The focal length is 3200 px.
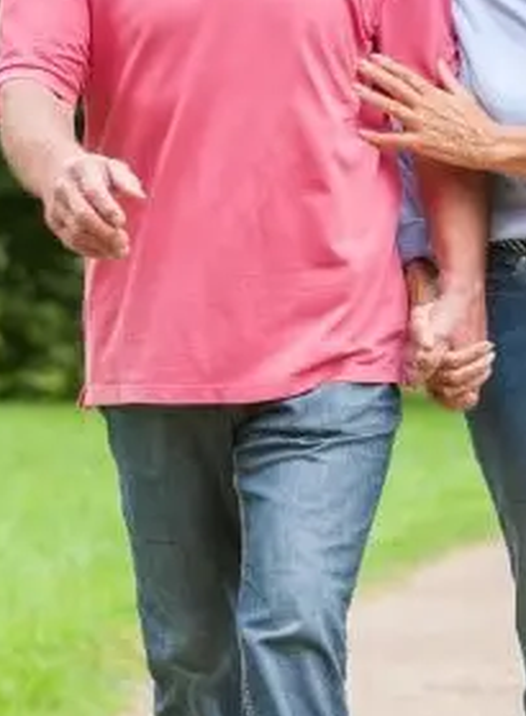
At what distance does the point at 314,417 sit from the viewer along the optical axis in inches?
181

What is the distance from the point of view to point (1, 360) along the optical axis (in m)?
30.3

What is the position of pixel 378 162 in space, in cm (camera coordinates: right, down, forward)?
(17, -29, 473)

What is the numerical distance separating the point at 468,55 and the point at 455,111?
0.68 feet

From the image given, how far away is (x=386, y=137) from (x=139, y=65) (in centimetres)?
37

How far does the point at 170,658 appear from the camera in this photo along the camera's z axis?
16.0 feet

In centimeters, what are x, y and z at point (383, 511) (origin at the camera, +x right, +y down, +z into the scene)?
(59, 75, 1567)

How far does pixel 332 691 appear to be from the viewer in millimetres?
4602

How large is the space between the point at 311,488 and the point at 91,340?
1.42 ft

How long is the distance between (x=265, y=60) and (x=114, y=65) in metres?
0.24

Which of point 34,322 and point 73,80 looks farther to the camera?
point 34,322

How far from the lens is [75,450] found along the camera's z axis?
1924 centimetres

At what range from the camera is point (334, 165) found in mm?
4629

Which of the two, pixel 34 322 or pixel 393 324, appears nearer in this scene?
pixel 393 324

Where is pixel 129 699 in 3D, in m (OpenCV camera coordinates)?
(-0.38, 0.98, 9.24)

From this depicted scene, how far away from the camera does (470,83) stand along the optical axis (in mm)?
4805

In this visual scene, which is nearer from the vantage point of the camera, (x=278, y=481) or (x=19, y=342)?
(x=278, y=481)

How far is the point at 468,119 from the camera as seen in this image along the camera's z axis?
467 cm

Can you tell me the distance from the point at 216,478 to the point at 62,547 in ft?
27.7

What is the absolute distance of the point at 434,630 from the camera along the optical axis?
11.0 meters

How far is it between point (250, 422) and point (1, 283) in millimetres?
25119
